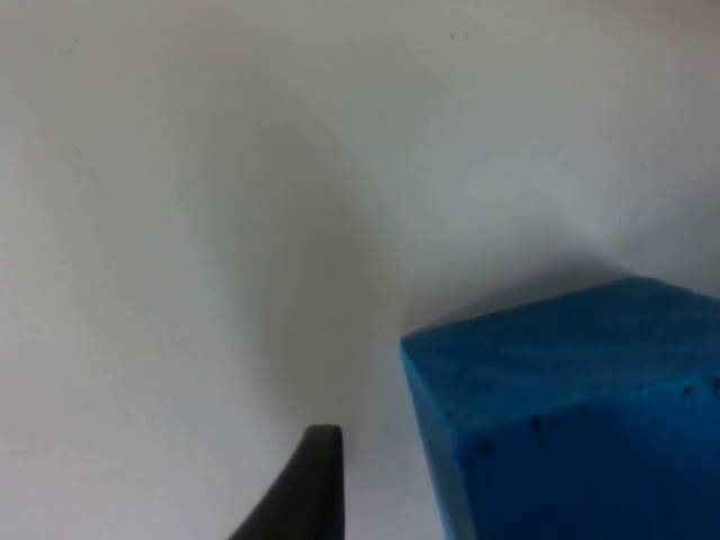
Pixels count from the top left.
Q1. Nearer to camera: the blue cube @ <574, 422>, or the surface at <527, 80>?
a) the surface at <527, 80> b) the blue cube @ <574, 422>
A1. b) the blue cube @ <574, 422>

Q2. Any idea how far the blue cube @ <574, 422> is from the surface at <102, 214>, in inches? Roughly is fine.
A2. 3 inches

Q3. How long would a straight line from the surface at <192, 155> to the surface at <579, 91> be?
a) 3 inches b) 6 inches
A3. a) 3 inches

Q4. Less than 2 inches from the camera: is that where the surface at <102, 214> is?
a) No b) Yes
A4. a) No

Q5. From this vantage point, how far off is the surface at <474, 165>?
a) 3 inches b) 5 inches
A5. b) 5 inches

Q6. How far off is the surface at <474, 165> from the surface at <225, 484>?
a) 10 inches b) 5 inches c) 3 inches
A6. c) 3 inches

